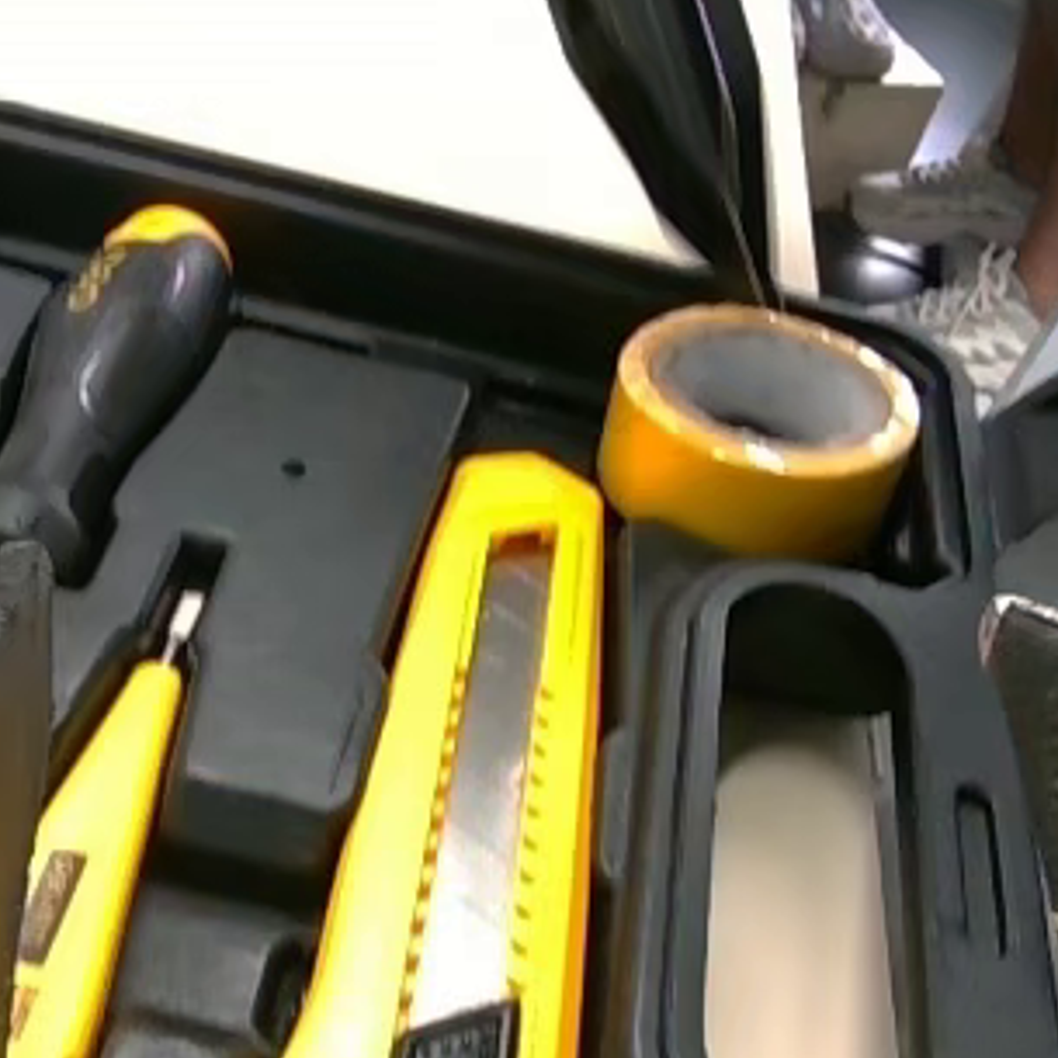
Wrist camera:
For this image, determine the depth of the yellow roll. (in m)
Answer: 0.22
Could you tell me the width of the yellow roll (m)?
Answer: 0.05
